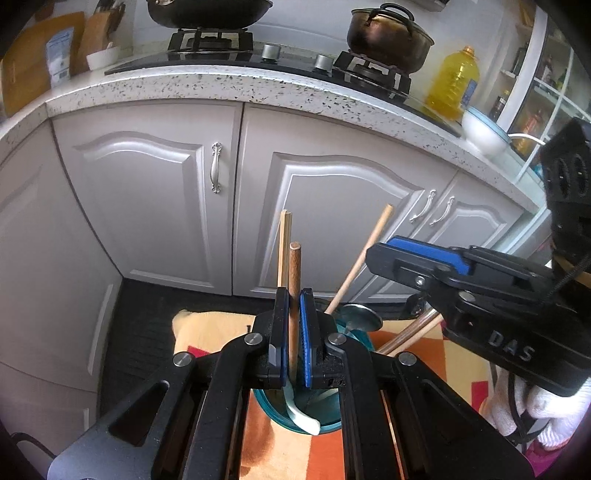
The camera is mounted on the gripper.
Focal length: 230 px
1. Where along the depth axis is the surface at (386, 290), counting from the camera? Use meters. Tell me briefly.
The depth of the surface at (386, 290) is 0.793 meters.
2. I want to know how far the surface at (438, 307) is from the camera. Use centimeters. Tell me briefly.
From the lens, the surface at (438, 307) is about 7.8 centimeters away.
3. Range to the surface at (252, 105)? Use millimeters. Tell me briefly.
From the lens, the surface at (252, 105) is about 290 millimeters away.
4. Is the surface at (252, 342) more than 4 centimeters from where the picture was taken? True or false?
True
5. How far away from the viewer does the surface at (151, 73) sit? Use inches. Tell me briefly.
From where the picture was taken, the surface at (151, 73) is about 8.5 inches away.
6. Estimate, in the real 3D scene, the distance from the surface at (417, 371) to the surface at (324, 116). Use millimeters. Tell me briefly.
The distance from the surface at (417, 371) to the surface at (324, 116) is 338 millimeters.
